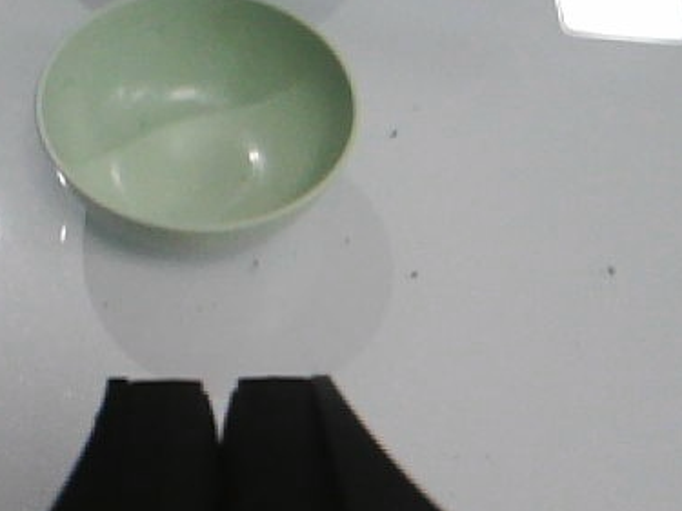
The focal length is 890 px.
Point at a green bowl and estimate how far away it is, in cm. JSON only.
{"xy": [195, 111], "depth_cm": 43.3}
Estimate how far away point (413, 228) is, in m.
0.395
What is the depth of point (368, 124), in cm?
43.0
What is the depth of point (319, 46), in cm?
39.6
